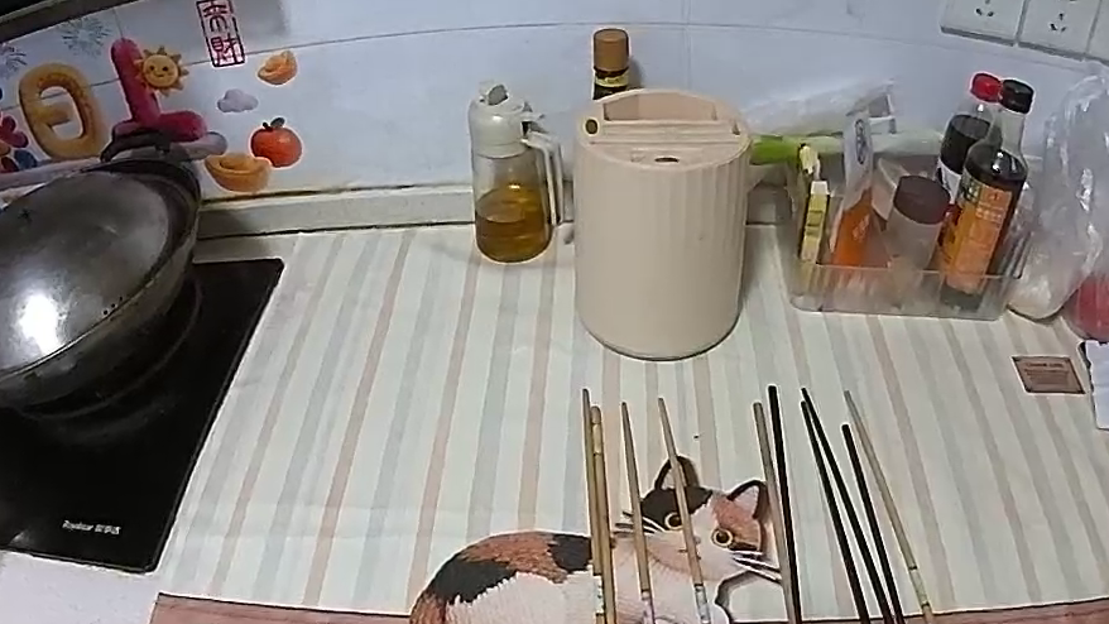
<question>To slide the wok until it touches the oil bottle located at [513, 176], which way, right or left, must the wok be pushed as seen in the image?
A) right
B) left</question>
<answer>A</answer>
<question>Moving the wok away from the photo's centre by pulling: which side is the puller on, left or right?
A) right
B) left</question>
<answer>B</answer>
